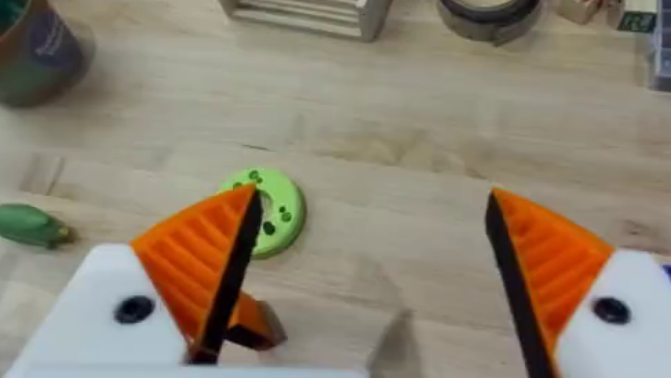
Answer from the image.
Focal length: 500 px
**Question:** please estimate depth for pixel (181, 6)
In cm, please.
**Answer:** Around 63.2cm.

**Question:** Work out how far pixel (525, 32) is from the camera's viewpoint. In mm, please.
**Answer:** It's roughly 521mm from the lens.

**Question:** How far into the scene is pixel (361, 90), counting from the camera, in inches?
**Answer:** Somewhere near 20.9in.

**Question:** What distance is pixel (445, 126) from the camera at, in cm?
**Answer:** It's 49.4cm away.

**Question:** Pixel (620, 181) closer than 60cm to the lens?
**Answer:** yep

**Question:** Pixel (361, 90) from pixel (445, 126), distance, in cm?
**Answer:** Estimated: 9.9cm.

